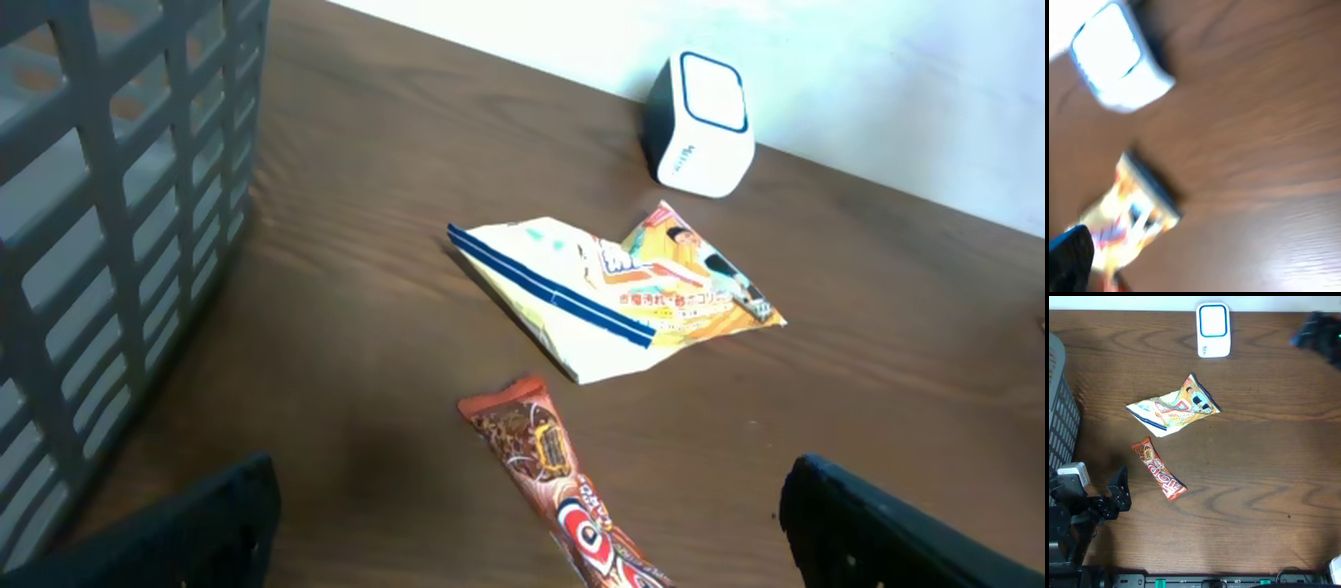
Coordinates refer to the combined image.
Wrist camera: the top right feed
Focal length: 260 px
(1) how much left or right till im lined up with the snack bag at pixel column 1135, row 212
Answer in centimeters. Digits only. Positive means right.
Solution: -11.6
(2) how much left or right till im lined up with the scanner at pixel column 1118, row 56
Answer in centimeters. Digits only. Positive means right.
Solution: -13.0
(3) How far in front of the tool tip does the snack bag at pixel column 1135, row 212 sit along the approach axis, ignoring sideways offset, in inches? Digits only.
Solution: 8.8
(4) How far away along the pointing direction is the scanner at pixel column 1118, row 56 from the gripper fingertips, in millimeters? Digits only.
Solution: 284
